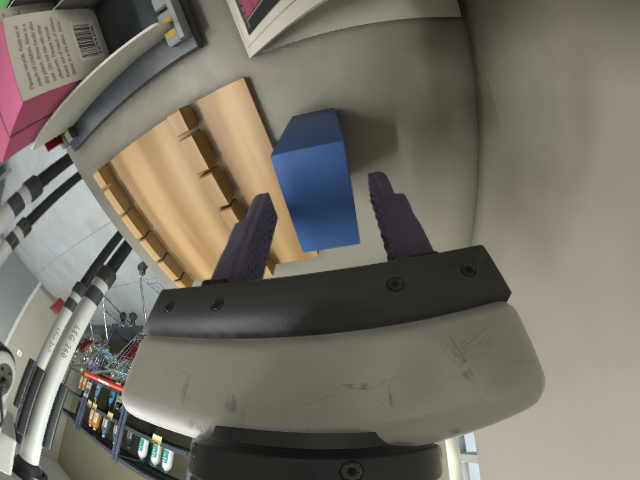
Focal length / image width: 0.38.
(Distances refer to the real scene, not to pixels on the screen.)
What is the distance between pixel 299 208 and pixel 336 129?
5.3 cm

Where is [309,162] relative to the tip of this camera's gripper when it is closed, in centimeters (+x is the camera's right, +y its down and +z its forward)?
(-0.6, -1.4, -2.4)

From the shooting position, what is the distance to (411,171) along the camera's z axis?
23.7cm

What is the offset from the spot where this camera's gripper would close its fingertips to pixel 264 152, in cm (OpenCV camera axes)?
(-5.3, -5.6, 6.8)

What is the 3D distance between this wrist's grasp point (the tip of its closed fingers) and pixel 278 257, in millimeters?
174

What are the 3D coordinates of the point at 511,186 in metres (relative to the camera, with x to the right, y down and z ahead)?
(0.178, -0.050, 0.176)

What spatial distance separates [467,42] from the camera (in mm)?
143

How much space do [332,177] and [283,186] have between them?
0.092 feet

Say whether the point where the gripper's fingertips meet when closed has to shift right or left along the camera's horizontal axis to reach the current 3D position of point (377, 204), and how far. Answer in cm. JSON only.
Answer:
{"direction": "right", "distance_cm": 2.7}

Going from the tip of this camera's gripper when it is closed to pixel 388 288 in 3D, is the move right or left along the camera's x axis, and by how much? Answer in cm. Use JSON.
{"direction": "right", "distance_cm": 1.7}

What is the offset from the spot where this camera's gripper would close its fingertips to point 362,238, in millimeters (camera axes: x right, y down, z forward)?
(52, 26, 146)

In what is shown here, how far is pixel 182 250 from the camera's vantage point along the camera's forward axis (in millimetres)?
303

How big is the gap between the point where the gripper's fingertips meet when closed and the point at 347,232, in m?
0.029

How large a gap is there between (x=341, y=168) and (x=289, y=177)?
1.14 inches

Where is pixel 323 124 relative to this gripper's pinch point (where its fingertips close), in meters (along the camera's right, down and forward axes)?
(0.002, -0.050, 0.002)

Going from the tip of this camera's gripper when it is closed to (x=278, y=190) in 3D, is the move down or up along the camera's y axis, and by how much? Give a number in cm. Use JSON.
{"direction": "up", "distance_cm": 2.3}

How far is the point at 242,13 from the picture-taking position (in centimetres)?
12.0

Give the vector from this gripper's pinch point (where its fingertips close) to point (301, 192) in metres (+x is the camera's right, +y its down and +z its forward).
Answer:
(-0.011, 0.000, -0.012)

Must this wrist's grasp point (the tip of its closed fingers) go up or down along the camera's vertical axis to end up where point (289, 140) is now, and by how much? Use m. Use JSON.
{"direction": "up", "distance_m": 0.032}

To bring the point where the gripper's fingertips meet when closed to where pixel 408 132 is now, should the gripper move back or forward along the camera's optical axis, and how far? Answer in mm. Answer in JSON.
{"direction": "forward", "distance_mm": 60}
